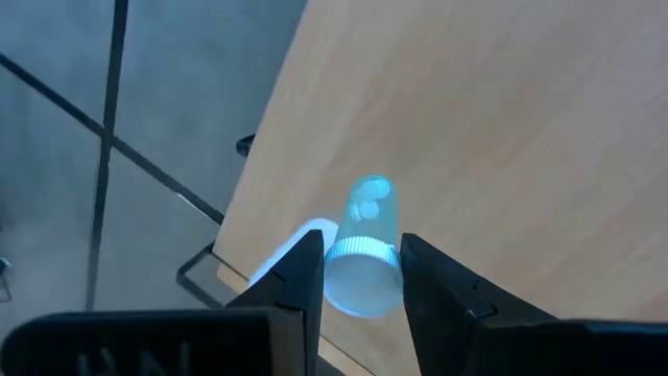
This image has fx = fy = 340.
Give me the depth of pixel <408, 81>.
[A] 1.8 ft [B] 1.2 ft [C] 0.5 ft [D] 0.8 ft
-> [C] 0.5 ft
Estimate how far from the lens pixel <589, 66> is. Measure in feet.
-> 0.4 ft
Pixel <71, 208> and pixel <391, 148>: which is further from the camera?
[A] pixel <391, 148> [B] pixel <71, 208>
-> [B] pixel <71, 208>
